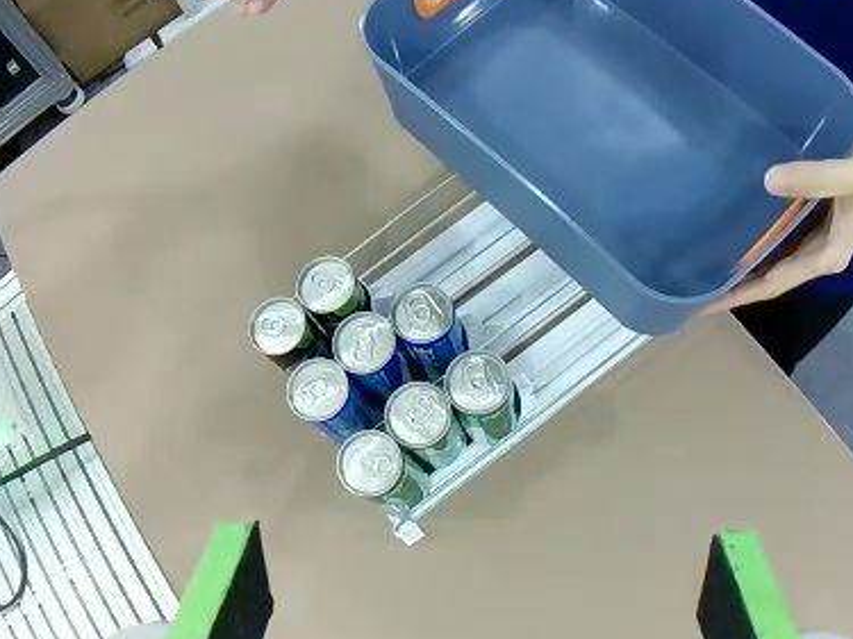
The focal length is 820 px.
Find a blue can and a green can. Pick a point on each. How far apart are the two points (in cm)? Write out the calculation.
Blue can: pixel (424, 319), depth ≈ 65.1 cm
Green can: pixel (481, 387), depth ≈ 62.8 cm
Gap across the image ≈ 6.9 cm
Depth gap = 65.1 - 62.8 = 2.3 cm
Distance = sqrt(gap across the image^2 + depth gap^2) = sqrt(6.9^2 + 2.3^2) = 7.3 cm
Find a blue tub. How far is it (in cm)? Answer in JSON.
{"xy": [576, 69], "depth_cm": 58.6}
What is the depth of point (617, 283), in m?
0.462
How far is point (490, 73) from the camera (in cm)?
58.6
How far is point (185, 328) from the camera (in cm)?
83.3
